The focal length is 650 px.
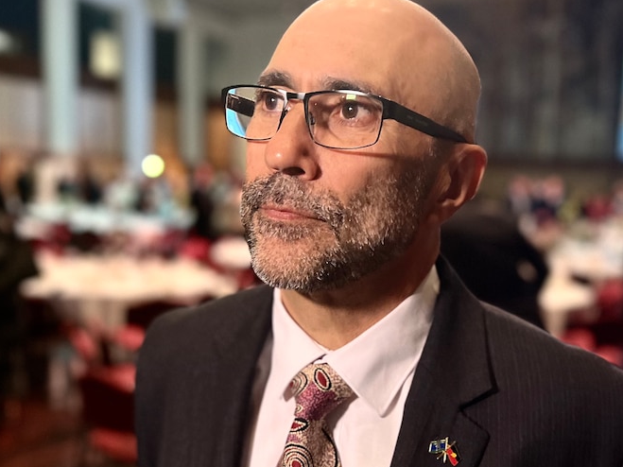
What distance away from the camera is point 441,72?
3.14 ft

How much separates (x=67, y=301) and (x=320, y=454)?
4.61 metres

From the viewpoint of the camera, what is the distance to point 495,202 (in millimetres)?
14124

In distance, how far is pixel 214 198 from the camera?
1171 cm

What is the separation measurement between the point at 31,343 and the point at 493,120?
12.9 meters

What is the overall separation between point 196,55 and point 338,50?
15712mm

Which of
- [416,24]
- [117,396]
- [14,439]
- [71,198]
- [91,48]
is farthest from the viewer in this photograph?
[91,48]

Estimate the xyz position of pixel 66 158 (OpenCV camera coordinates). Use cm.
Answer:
(-478, -147, 1268)

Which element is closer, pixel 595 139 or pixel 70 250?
pixel 70 250

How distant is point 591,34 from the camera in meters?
14.5

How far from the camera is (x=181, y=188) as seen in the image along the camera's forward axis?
529 inches

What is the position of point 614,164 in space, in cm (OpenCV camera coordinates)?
(672, -154, 1468)

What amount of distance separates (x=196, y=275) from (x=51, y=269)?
1.25m

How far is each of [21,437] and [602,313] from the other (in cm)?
418

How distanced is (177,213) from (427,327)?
10.9 meters

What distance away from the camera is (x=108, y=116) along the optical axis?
1449cm

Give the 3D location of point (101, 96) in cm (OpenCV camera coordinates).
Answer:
(-460, -299, 1425)

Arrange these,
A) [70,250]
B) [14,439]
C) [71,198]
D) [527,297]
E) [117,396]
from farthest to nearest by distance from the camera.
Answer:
[71,198] > [70,250] > [14,439] > [117,396] > [527,297]

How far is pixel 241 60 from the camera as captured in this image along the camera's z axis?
48.4 ft

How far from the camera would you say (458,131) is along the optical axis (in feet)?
3.23

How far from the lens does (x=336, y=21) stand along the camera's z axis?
0.95 m

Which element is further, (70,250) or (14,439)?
(70,250)

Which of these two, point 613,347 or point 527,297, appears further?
point 613,347
